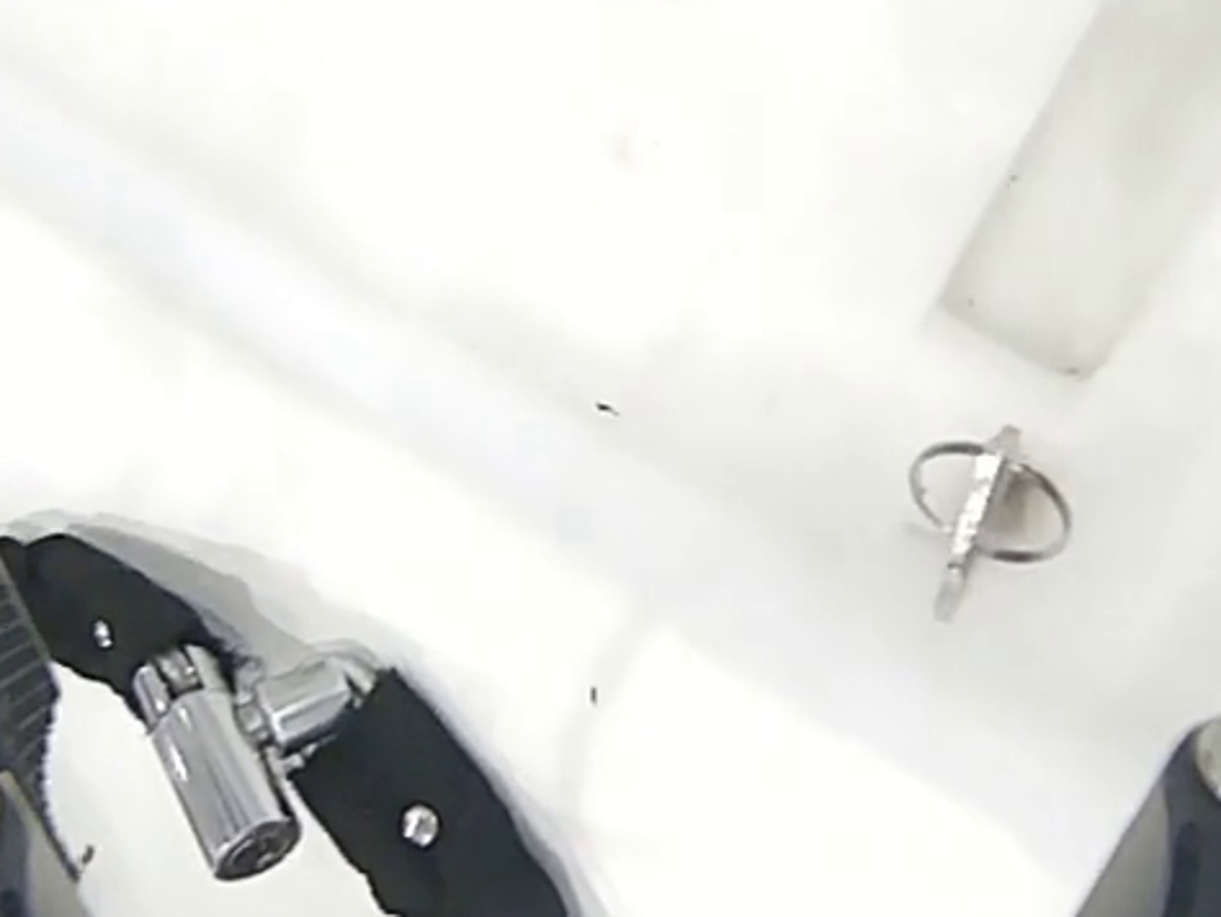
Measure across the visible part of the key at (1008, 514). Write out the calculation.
True size ≈ 1.7 cm
Endpoints: (938, 531), (1064, 502)
Size in the image = √((1064 − 938)² + (531 − 502)²) = 129 px
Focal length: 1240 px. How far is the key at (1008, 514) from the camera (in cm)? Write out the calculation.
Depth = focal length × true size / size in the image = 1240 × 1.7 / 129 = 16.3 cm
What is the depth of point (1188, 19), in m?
0.14
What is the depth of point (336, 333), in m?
0.20
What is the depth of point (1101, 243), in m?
0.15
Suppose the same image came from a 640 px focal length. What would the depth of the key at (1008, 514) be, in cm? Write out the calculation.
Depth = focal length × true size / size in the image = 640 × 1.7 / 129 = 8.4 cm
